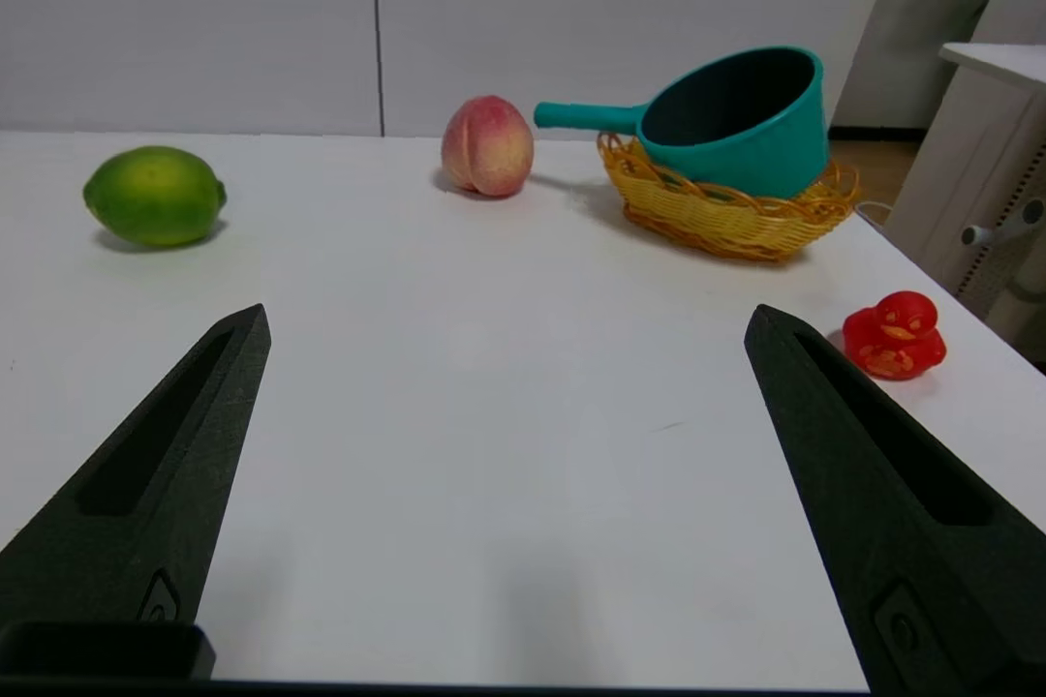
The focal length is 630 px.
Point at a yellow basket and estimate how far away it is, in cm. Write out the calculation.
Position in the image: (741, 226)
Endpoints: (618, 189), (846, 216)
Apparent size = √((846 - 618)² + (216 - 189)²) = 230 px
True size ≈ 14.0 cm
Depth = focal length · true size / apparent size = 630 · 14.0 / 230 = 38.3 cm
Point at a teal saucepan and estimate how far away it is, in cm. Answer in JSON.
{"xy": [758, 136], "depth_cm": 35.8}
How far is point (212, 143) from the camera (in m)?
0.611
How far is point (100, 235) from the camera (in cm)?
44.8
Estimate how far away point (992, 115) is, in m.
0.929
